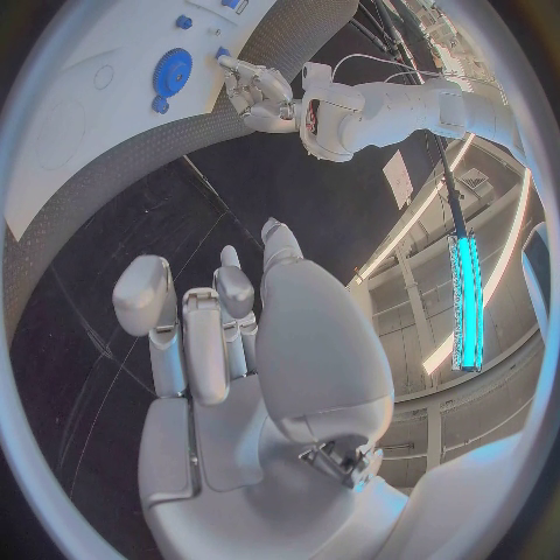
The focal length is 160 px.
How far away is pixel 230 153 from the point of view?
752mm

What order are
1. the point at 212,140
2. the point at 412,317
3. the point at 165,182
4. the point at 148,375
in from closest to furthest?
the point at 212,140 → the point at 148,375 → the point at 165,182 → the point at 412,317

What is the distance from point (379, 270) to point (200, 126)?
322.2 centimetres

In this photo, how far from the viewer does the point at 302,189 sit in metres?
0.865

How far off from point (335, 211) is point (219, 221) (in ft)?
2.345

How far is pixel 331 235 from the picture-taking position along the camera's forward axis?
0.990m

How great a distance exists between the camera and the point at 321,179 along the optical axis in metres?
0.844

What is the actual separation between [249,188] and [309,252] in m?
0.506

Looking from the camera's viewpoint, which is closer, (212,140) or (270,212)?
(212,140)

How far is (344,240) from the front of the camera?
1011 mm

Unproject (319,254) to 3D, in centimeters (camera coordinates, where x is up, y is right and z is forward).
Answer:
(13.2, 30.3, 103.8)

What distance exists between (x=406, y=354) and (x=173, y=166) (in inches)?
125.42

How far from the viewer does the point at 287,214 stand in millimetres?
919

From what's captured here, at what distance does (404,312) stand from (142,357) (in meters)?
3.117

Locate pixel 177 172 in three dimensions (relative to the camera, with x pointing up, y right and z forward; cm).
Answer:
(47.7, -53.7, 69.8)

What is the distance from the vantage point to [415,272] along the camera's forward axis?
205.2 cm

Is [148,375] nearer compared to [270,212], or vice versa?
[148,375]

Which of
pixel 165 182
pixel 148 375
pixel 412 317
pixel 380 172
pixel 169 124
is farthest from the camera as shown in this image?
pixel 412 317

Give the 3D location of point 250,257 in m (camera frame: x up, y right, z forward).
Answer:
(0.106, -0.147, 0.944)

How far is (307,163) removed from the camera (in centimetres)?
80.6

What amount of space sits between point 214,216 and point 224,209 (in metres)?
0.075

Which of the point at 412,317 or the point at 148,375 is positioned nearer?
the point at 148,375

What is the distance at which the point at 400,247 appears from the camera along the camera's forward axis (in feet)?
7.168
